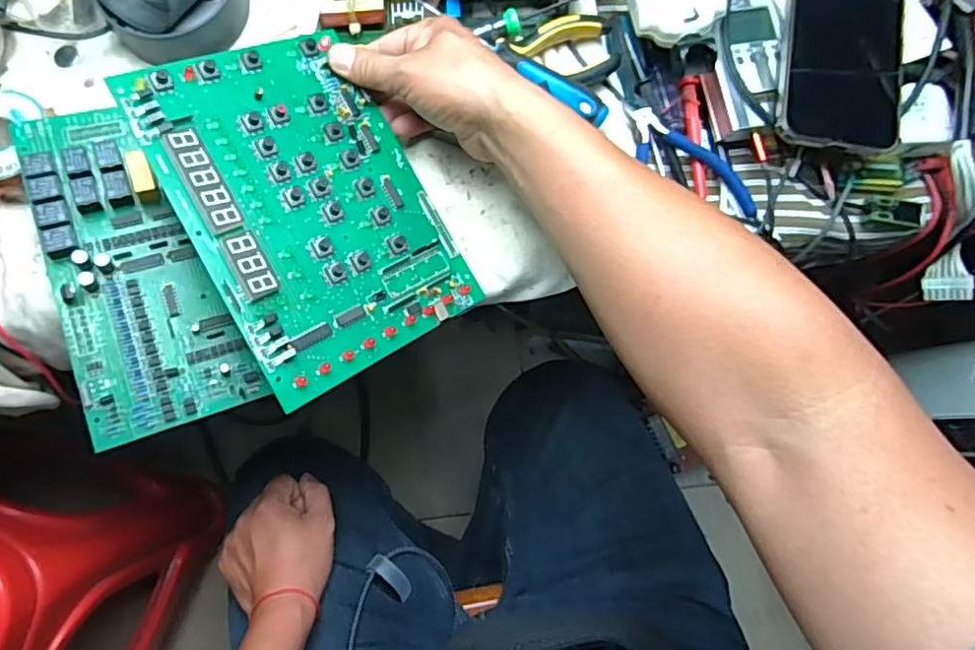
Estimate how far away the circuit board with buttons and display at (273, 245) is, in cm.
37.2
